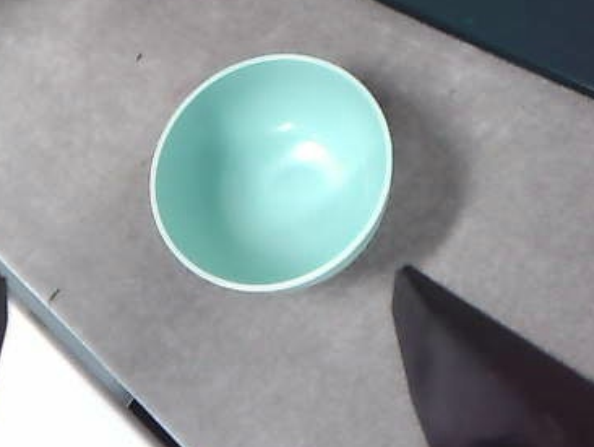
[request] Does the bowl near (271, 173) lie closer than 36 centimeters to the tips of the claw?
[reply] yes
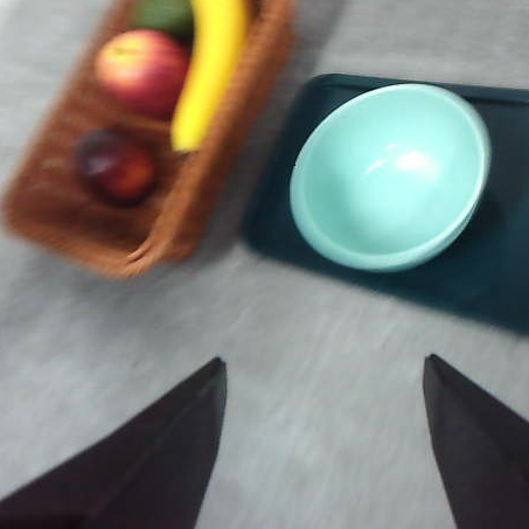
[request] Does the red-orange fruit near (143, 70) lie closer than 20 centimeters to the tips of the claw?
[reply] no
